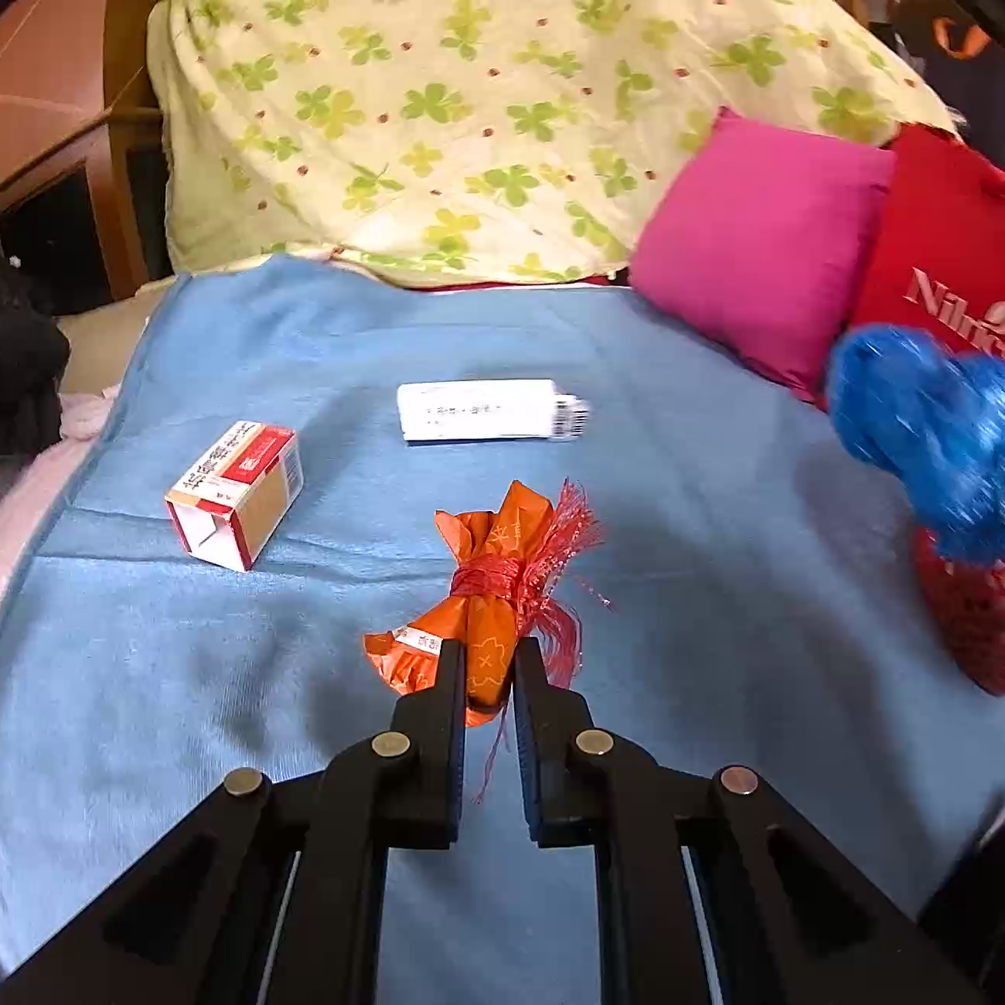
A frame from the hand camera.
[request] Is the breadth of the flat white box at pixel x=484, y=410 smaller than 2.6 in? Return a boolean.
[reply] true
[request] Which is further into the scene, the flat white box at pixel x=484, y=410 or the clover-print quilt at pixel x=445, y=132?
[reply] the clover-print quilt
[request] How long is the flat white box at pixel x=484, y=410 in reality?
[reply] 12.5 cm
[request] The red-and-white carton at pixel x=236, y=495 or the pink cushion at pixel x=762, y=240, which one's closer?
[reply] the red-and-white carton
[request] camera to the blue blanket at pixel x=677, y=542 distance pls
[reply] 25.5 cm
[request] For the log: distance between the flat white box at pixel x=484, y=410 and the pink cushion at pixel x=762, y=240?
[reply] 37.4 cm
